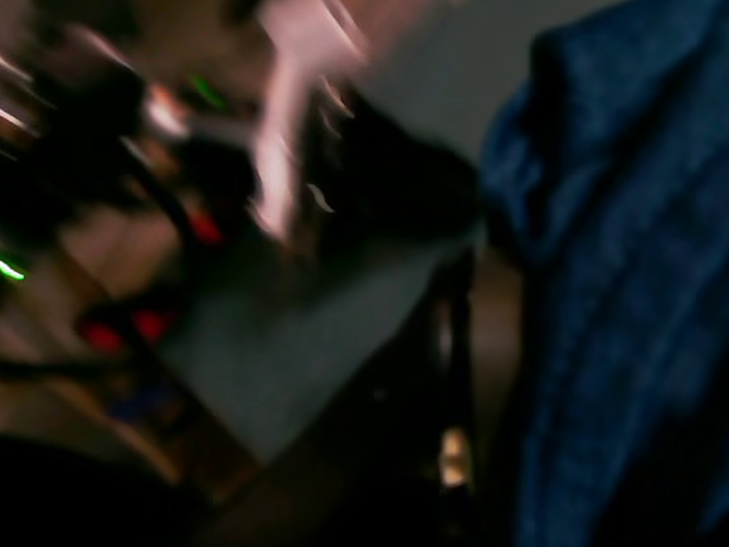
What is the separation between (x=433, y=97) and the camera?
1.518ft

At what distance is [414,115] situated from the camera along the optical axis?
1.535 ft

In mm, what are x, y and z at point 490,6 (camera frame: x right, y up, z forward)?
(86, 180, 469)

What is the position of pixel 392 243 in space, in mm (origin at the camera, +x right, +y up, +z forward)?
(18, 17, 405)

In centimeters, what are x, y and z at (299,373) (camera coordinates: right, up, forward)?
(-3.4, -5.7, 40.9)

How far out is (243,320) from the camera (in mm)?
473

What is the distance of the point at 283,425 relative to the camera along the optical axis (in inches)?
15.70

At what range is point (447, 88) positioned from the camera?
0.46 m

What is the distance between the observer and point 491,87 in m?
0.42

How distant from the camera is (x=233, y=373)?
1.491 feet

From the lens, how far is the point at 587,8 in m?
0.40

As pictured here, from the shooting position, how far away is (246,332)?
0.47 metres
